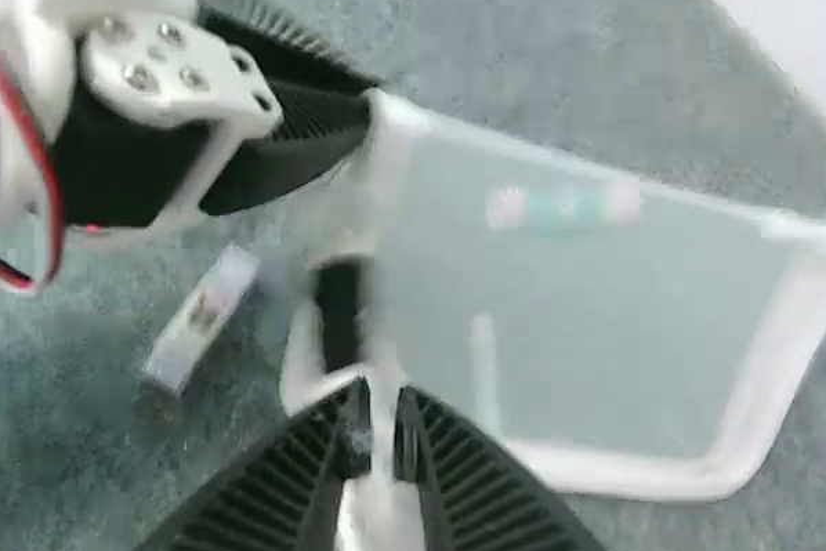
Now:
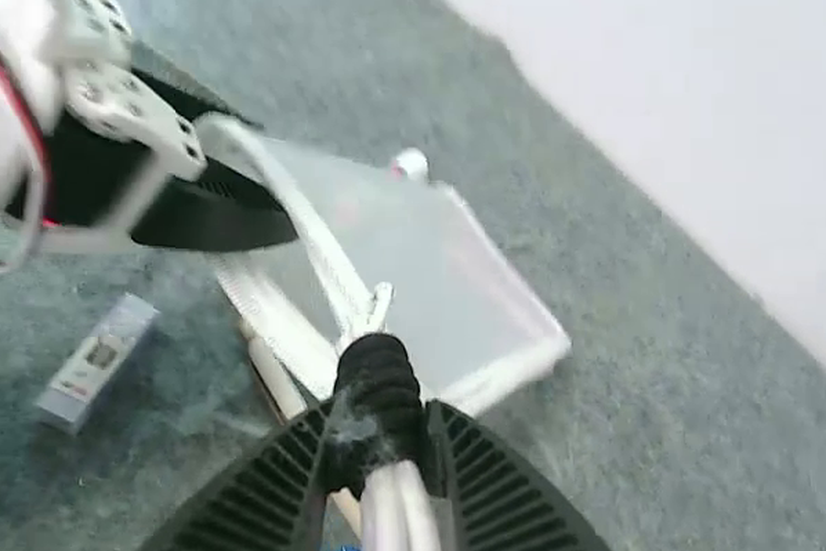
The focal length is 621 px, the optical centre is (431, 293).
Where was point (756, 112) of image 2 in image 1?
out of view
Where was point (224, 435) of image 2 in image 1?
hidden
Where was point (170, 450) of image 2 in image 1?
[270, 414]
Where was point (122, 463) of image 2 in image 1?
[225, 427]
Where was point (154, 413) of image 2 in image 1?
[255, 374]
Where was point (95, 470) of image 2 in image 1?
[200, 433]
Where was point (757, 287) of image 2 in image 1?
out of view
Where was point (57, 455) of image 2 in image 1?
[163, 417]
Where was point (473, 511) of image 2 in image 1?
on the gripper
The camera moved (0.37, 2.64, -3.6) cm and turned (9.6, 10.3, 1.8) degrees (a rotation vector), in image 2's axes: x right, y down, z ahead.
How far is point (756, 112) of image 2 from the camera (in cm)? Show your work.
Match in image 1: out of view, so can't triangulate
Depth by eye ≈ 45.8 cm
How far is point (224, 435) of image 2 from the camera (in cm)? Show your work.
Match in image 1: hidden, so can't triangulate
Depth by eye ≈ 27.1 cm
